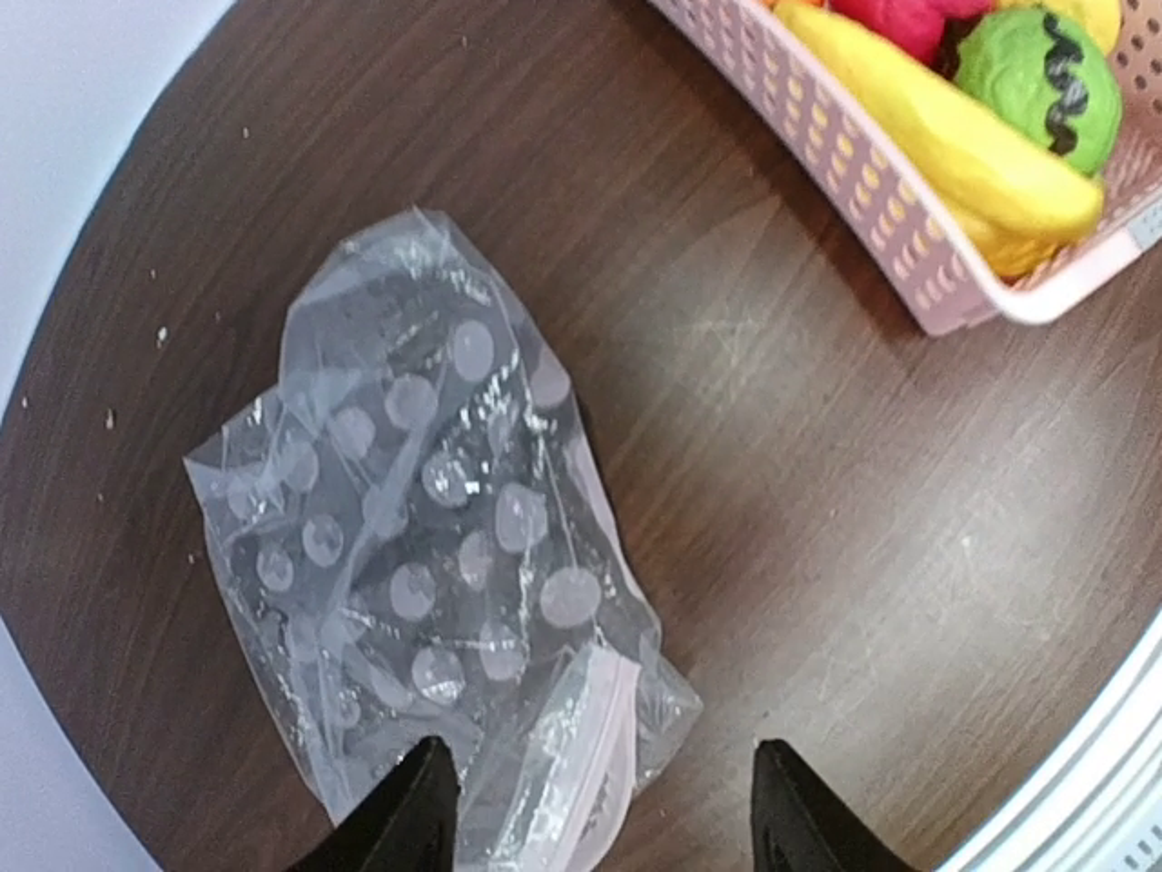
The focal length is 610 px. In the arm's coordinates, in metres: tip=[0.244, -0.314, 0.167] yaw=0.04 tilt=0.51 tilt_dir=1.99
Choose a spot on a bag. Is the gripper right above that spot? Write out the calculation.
Bag: at (427, 564)
Spot straight below the gripper: (681, 600)
Gap right in the image ~ -0.111 m
Gap up in the image ~ 0.012 m
Image right, in the arm's axes = (cos(yaw), sin(yaw)) = (cos(0.04), sin(0.04)) = (0.999, 0.040)
Image up, in the arm's axes = (-sin(yaw), cos(yaw)) = (-0.040, 0.999)
Move = gap right * image right + gap up * image up = -0.111 * (0.999, 0.040) + 0.012 * (-0.040, 0.999) = (-0.111, 0.008) m
Goal = tip + move = (0.244, -0.314) + (-0.111, 0.008) = (0.133, -0.306) m
Distance to move = sqrt((-0.111)**2 + 0.008**2) = 0.111 m
Lined up (within 0.02 m)? 0.111 >= 0.02, so no
